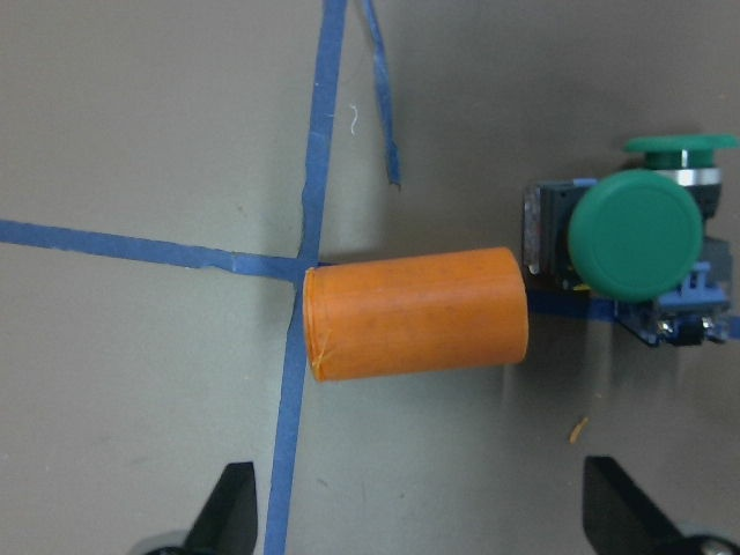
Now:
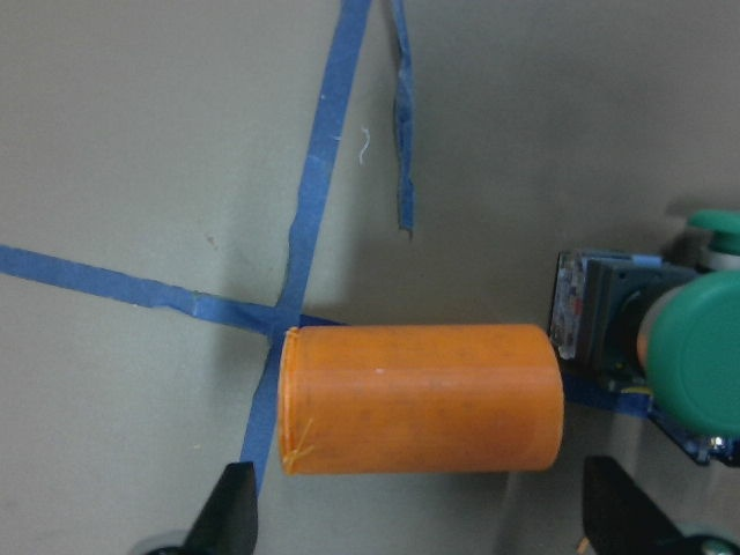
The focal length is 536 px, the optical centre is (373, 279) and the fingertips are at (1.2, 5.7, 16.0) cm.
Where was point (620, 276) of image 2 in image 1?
[561, 196]
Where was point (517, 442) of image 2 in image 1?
[493, 335]
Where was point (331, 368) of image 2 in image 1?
[341, 291]
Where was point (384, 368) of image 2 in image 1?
[382, 287]
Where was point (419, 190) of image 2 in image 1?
[401, 150]
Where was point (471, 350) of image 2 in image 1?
[450, 268]
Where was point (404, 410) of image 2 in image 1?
[400, 317]
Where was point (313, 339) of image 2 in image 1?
[327, 273]
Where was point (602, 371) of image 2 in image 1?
[557, 274]
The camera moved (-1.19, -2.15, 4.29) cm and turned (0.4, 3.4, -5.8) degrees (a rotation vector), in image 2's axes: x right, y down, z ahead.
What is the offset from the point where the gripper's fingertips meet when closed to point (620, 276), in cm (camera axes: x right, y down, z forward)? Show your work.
In image 1: (561, 196)
Lens distortion: small
Without the rotation = (561, 196) rotated by (-0.4, -3.4, 5.8) degrees = (533, 219)
Shift in x = 533 - 620 = -87 px
Pixels from centre = 533 - 373 = 160 px
Depth = (focal length * move right - pixels from centre * move ahead) / shift = (536 * (-1.19) - 160 * 4.29) / (-87) = (-637.84 - 686.4) / (-87) = -1324.24 / (-87) = 15.2 cm
Right of the camera = (x - centre x) * depth / focal length = (620 - 373) * 15.2 / 536 = 7.0 cm
Down from the camera = (y - centre y) * depth / focal length = (276 - 279) * 15.2 / 536 = -0.1 cm
Offset = (right, down, depth) - fingertips = (7.0, -0.1, 15.2) - (1.2, 5.7, 16.0) = (5.8, -5.8, -0.8) cm
Between the fingers? no
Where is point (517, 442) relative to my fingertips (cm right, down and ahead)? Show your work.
In image 1: (493, 335)
Lens distortion: small
Without the rotation = (493, 335) rotated by (-0.4, -3.4, 5.8) degrees = (454, 348)
Shift in y = 348 - 442 = -94 px
Pixels from centre = 348 - 279 = 69 px
Depth = (focal length * move down - pixels from centre * move ahead) / shift = (536 * (-2.15) - 69 * 4.29) / (-94) = (-1152.4 - 296.01) / (-94) = -1448.41 / (-94) = 15.4 cm
Right of the camera = (x - centre x) * depth / focal length = (517 - 373) * 15.4 / 536 = 4.1 cm
Down from the camera = (y - centre y) * depth / focal length = (442 - 279) * 15.4 / 536 = 4.7 cm
Offset = (right, down, depth) - fingertips = (4.1, 4.7, 15.4) - (1.2, 5.7, 16.0) = (2.9, -1.0, -0.6) cm
Between the fingers? maybe
